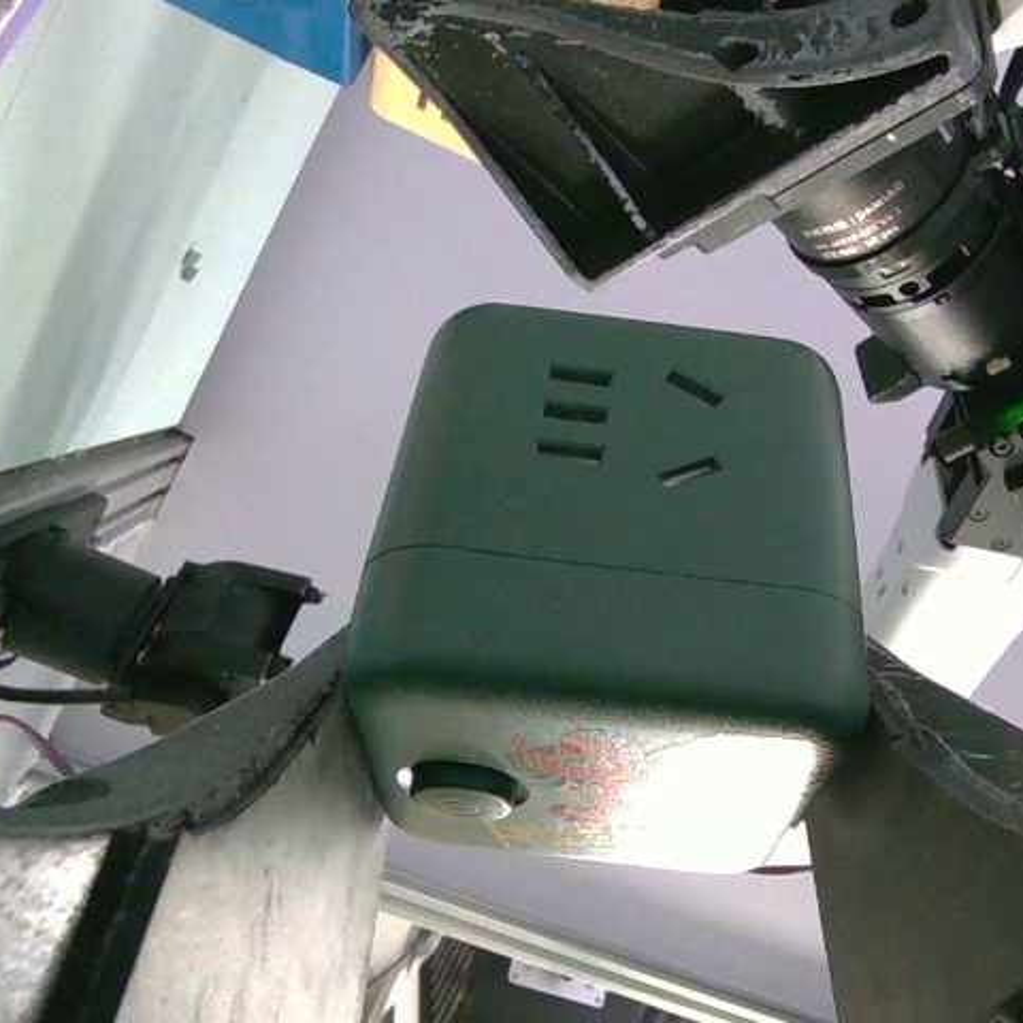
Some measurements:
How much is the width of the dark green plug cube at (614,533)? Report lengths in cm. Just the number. 5.5
